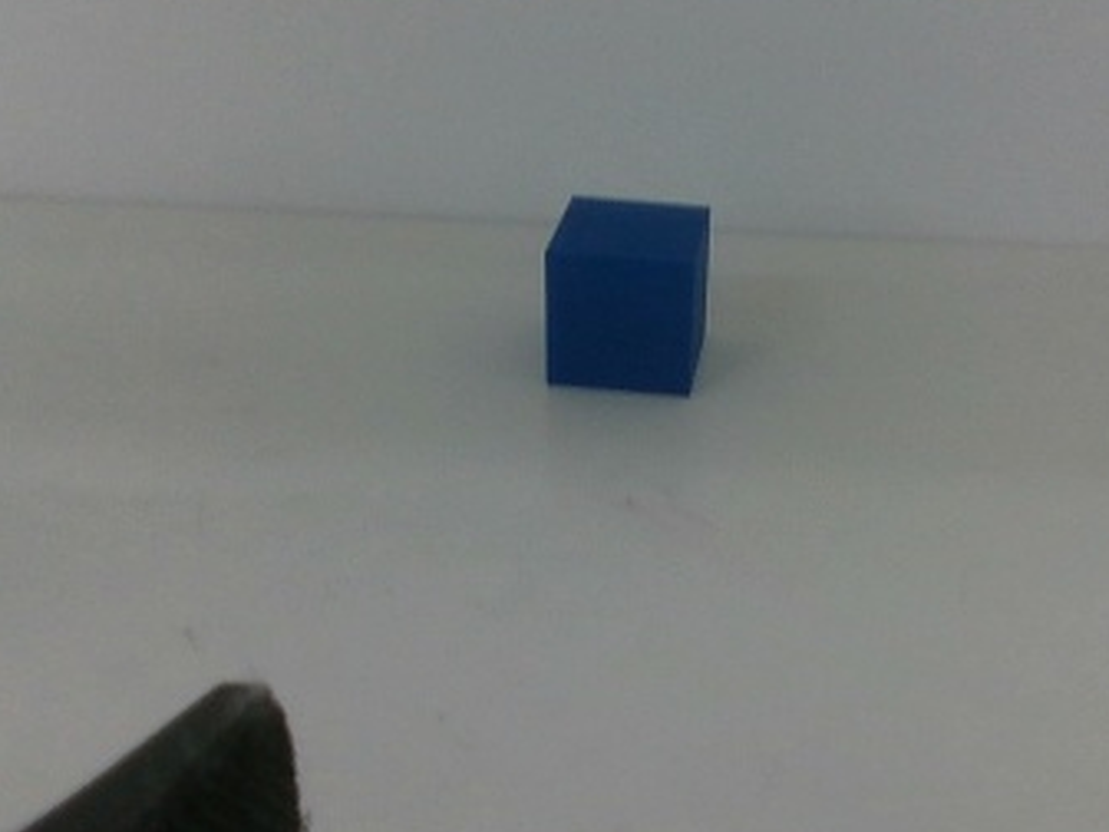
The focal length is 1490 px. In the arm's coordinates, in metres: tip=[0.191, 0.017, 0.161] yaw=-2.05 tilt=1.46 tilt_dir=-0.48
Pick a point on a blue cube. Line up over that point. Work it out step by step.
Blue cube: pixel (625, 292)
Where the gripper would land: below the image
Offset right in the image: about -0.019 m
Offset up in the image: about 0.358 m
Image right, in the arm's axes = (cos(yaw), sin(yaw)) = (cos(-2.05), sin(-2.05)) = (-0.461, -0.887)
Image up, in the arm's axes = (-sin(yaw), cos(yaw)) = (0.887, -0.461)
Move = offset right * image right + offset up * image up = -0.019 * (-0.461, -0.887) + 0.358 * (0.887, -0.461) = (0.326, -0.148) m
Goal = tip + move = (0.191, 0.017) + (0.326, -0.148) = (0.517, -0.131) m
Distance to move = sqrt(0.326^2 + (-0.148)^2) = 0.358 m
Lined up to begin with (within 0.02 m)? 0.358 >= 0.02, so no
